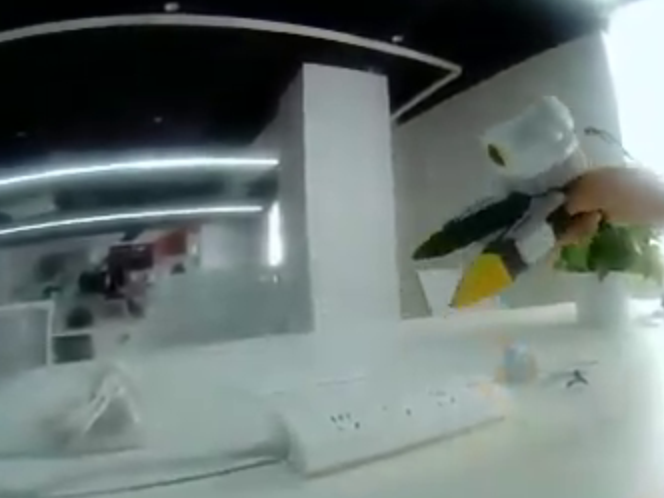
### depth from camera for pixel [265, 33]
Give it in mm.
Pixel [265, 33] has a depth from the camera of 2673 millimetres.

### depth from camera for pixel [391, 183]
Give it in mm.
Pixel [391, 183] has a depth from the camera of 3232 millimetres.

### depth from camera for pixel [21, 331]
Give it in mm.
Pixel [21, 331] has a depth from the camera of 1444 millimetres.

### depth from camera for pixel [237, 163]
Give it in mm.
Pixel [237, 163] has a depth from the camera of 4429 millimetres.

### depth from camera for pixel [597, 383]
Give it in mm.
Pixel [597, 383] has a depth from the camera of 398 millimetres.

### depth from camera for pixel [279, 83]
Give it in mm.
Pixel [279, 83] has a depth from the camera of 3304 millimetres.

